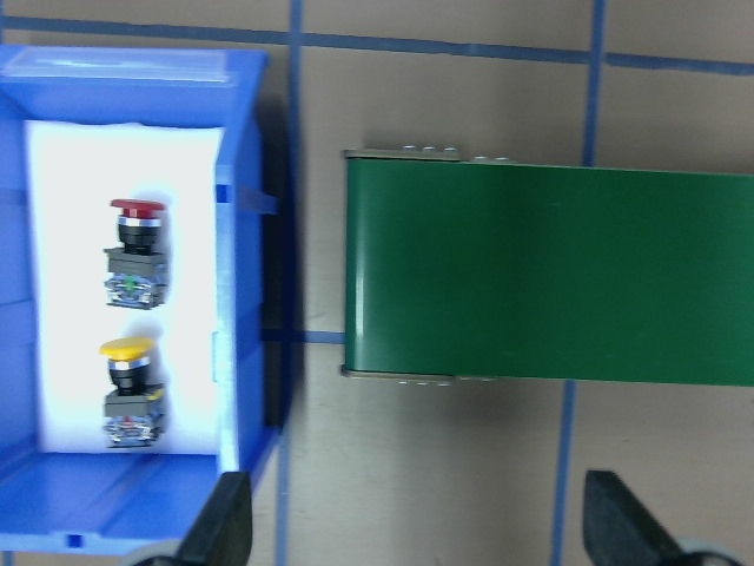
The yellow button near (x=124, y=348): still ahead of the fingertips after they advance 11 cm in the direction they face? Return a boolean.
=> True
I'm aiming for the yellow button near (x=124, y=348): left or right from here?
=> Left
